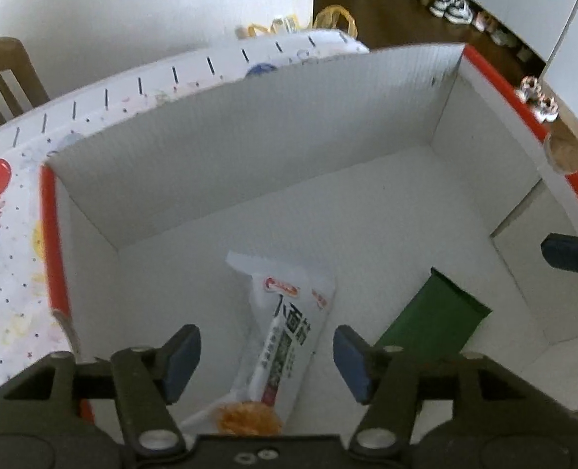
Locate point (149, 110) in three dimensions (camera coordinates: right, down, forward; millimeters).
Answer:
(-71, -64, 172)

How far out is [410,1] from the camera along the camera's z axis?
1817 millimetres

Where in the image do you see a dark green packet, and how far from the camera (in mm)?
(430, 327), 215 mm

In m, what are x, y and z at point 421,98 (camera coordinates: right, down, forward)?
(0.097, -0.099, 0.244)

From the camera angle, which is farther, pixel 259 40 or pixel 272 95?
pixel 259 40

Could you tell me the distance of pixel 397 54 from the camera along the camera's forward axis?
0.663 feet

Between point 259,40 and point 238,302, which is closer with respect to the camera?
point 238,302

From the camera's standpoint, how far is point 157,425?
0.061m

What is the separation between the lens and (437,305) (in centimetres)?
22.1

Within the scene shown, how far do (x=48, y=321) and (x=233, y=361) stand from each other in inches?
5.67

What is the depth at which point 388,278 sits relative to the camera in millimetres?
243

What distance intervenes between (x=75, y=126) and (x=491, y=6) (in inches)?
81.31

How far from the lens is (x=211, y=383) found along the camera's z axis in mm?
207

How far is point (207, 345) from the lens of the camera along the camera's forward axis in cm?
21.9

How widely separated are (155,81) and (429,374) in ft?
1.172

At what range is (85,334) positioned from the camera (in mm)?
138

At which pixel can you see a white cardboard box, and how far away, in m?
(52, 233), 0.146 m

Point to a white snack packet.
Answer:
(282, 322)

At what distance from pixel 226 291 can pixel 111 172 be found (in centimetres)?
10.5
